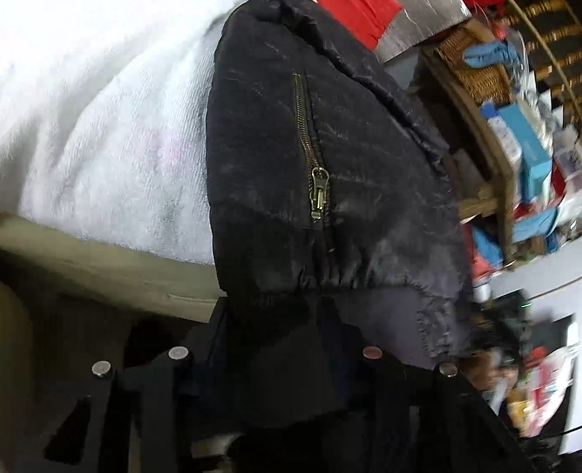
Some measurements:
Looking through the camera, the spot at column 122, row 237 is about 11.1 cm away.
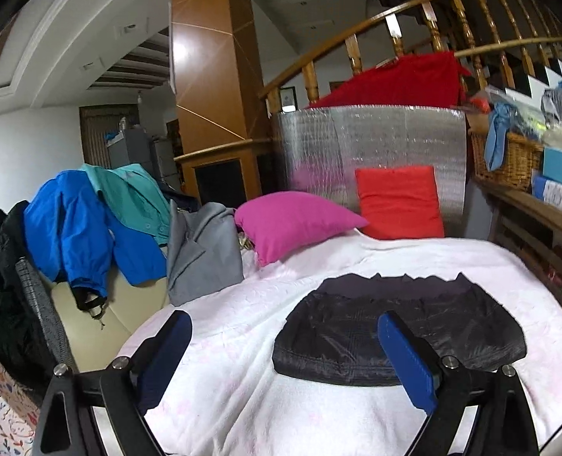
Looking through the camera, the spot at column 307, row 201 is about 86.2 cm away.
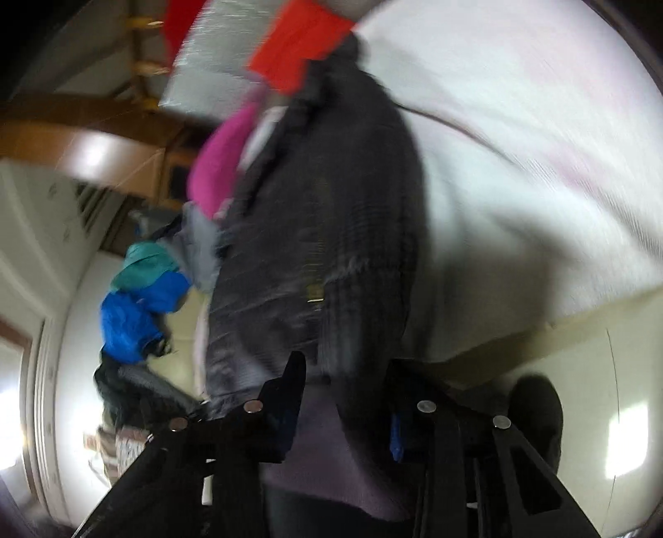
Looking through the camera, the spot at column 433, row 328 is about 13.1 cm away.
